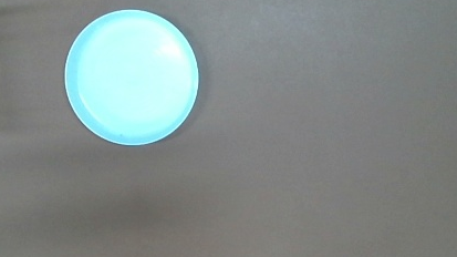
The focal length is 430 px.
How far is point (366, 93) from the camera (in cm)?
60.2
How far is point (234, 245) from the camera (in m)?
0.649
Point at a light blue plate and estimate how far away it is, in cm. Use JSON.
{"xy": [131, 63], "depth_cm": 60.3}
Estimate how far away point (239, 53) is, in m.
0.598
